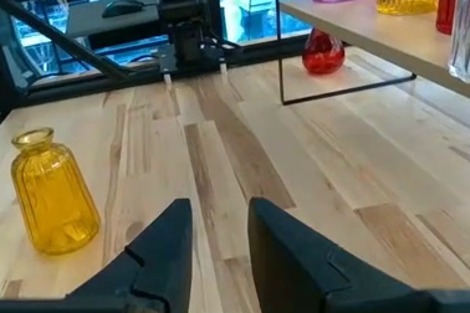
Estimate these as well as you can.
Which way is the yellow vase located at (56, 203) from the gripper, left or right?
left
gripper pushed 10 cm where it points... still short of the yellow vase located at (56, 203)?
yes
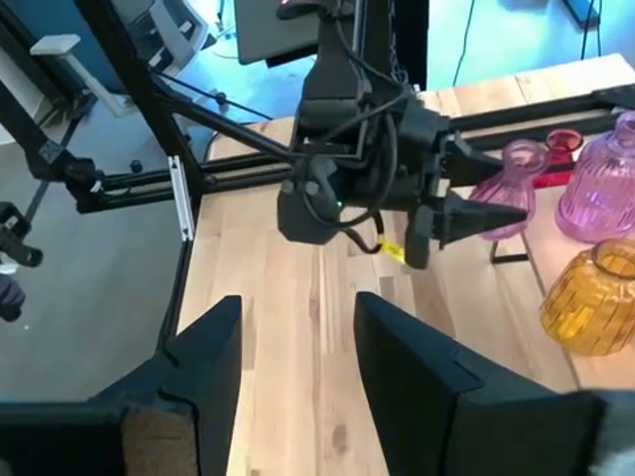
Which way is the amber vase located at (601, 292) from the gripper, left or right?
right
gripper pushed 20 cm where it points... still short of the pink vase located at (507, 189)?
yes
